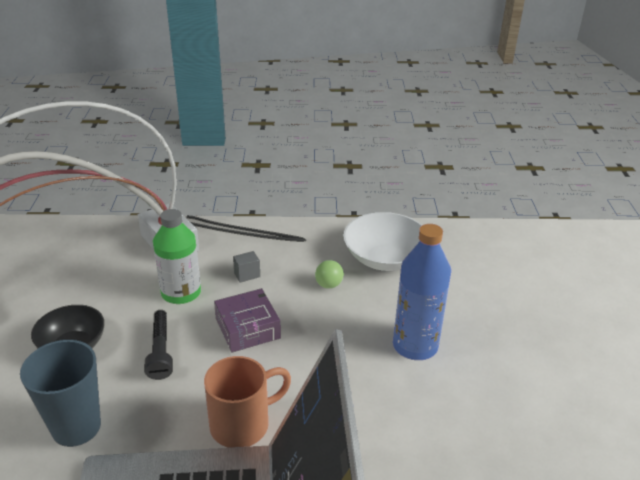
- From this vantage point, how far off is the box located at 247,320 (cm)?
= 97.6
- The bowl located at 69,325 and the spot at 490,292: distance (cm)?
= 64.1
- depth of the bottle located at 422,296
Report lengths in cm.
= 90.2
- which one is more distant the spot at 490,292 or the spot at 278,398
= spot at 490,292
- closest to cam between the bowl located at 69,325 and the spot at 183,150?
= bowl located at 69,325
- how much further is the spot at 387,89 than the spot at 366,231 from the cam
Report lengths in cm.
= 223.1
